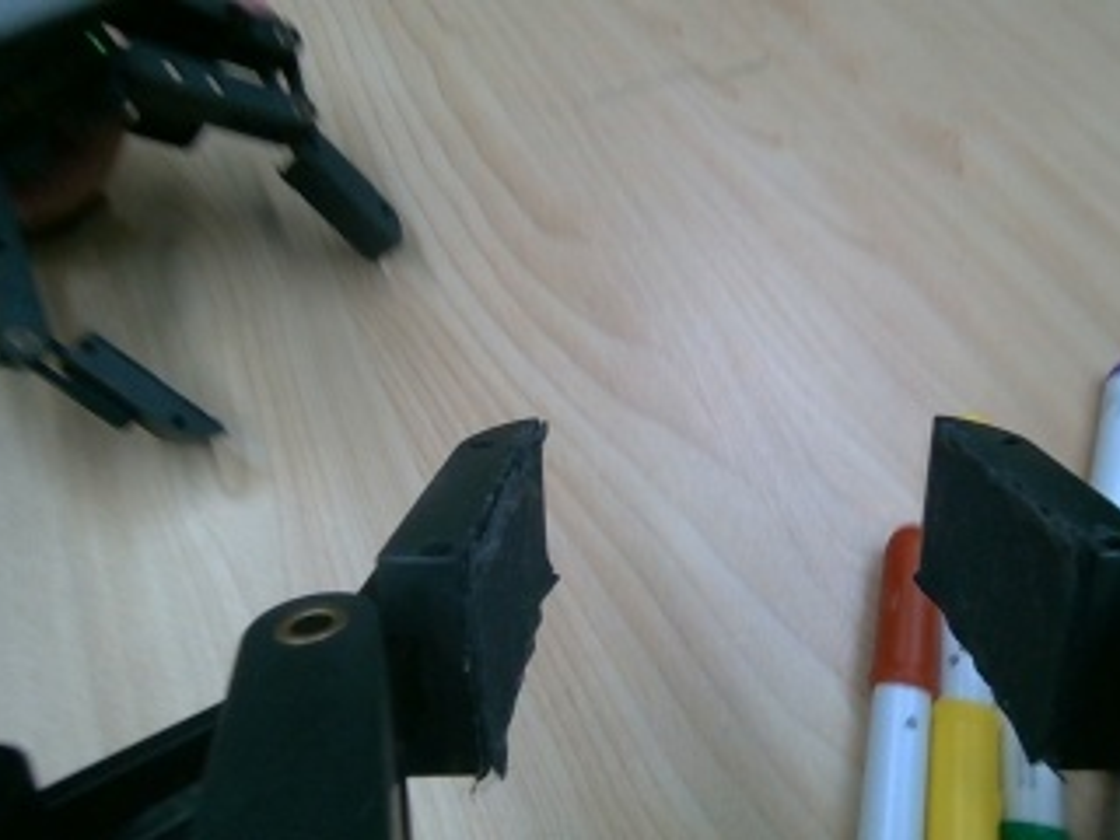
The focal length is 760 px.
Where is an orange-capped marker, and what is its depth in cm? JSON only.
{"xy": [904, 656], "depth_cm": 19.4}
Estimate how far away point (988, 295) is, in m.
0.281
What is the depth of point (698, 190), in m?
0.294
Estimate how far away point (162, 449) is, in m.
0.218
